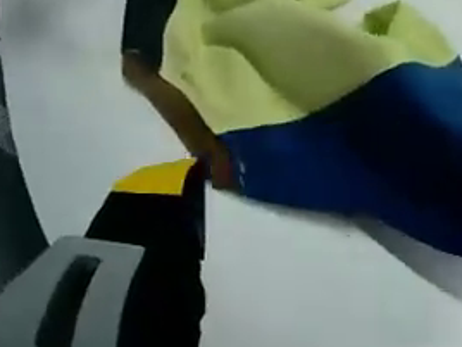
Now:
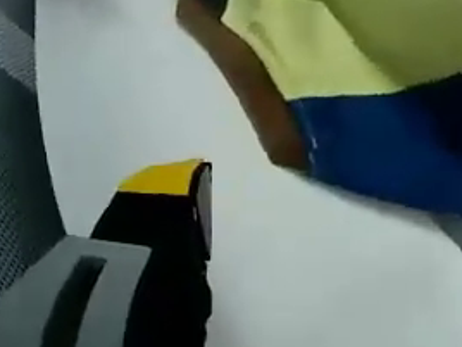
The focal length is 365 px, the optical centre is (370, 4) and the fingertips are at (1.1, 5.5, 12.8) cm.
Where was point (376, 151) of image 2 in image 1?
[292, 169]
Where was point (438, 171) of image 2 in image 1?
[346, 181]
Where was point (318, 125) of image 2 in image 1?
[243, 152]
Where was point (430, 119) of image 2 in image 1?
[332, 138]
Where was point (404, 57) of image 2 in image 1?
[302, 89]
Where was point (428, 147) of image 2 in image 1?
[334, 162]
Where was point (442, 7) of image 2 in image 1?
[323, 44]
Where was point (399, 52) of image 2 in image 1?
[298, 85]
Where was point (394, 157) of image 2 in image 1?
[308, 173]
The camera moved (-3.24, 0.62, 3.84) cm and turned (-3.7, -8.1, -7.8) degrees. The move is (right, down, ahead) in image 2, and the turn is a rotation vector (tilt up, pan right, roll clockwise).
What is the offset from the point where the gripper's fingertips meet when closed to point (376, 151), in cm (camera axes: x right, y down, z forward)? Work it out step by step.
Match in image 1: (292, 169)
Lens distortion: too large to triangulate
Estimated depth ≈ 16.4 cm
Right of the camera ≈ 0.3 cm
Down from the camera ≈ 7.0 cm
From the fingertips = (right, down, depth) − fingertips = (0.3, 7.0, 16.4) − (1.1, 5.5, 12.8) = (-0.8, 1.5, 3.6) cm
If I closed now, would that point be between the fingertips? no
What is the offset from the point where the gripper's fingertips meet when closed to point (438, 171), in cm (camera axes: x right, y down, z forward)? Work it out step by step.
Match in image 1: (346, 181)
Lens distortion: too large to triangulate
Estimated depth ≈ 15.5 cm
Right of the camera ≈ 3.2 cm
Down from the camera ≈ 7.8 cm
From the fingertips = (right, down, depth) − fingertips = (3.2, 7.8, 15.5) − (1.1, 5.5, 12.8) = (2.1, 2.3, 2.7) cm
If I closed now, would that point be between the fingertips? no
